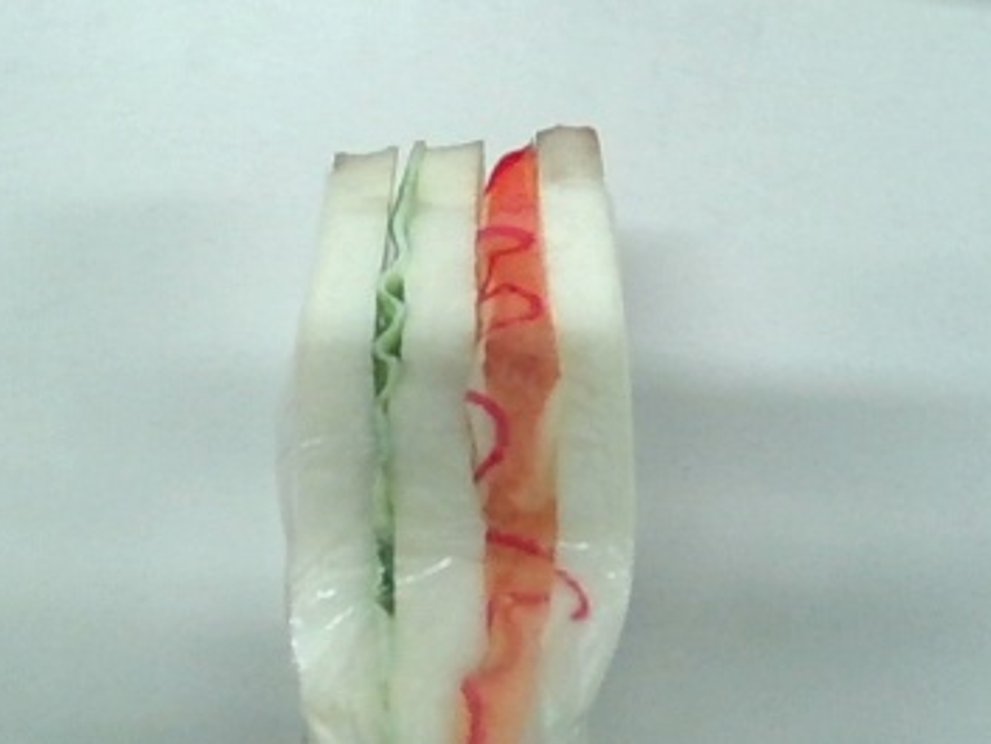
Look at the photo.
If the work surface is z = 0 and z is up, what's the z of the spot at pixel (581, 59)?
0 millimeters

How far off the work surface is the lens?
289 millimeters

